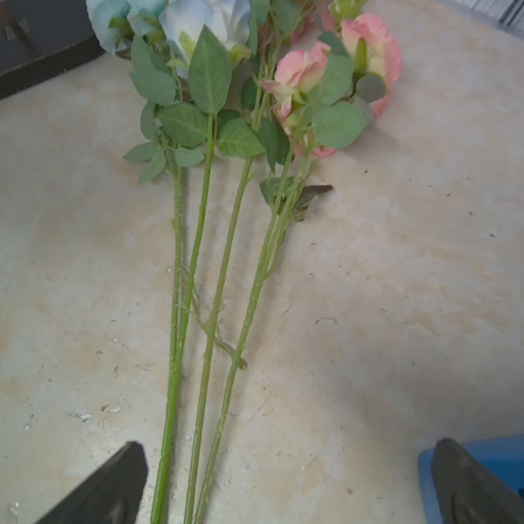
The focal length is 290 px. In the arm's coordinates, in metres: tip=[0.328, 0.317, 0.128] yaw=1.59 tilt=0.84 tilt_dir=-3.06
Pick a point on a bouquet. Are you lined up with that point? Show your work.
Bouquet: at (201, 46)
Spot straight below the gripper: (304, 416)
Offset right in the image ≈ -0.074 m
Offset up in the image ≈ 0.246 m
Image right, in the arm's axes = (cos(yaw), sin(yaw)) = (cos(1.59), sin(1.59)) = (-0.019, 1.000)
Image up, in the arm's axes = (-sin(yaw), cos(yaw)) = (-1.000, -0.019)
Move = offset right × image right + offset up × image up = -0.074 × (-0.019, 1.000) + 0.246 × (-1.000, -0.019) = (-0.245, -0.079) m
New position = tip + move = (0.328, 0.317) + (-0.245, -0.079) = (0.083, 0.238) m
Distance to move = √((-0.245)² + (-0.079)²) = 0.257 m
Lined up (within 0.02 m)? 0.257 ≥ 0.02, so no
